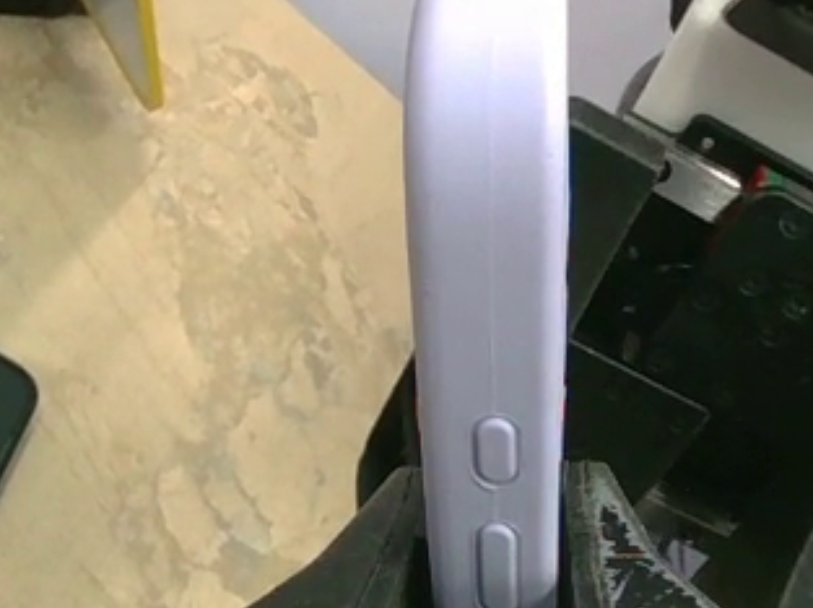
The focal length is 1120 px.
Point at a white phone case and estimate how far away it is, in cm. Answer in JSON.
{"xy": [489, 84], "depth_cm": 8.3}
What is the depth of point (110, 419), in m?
0.448
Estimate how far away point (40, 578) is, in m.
0.388
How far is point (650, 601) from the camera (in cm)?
9.4
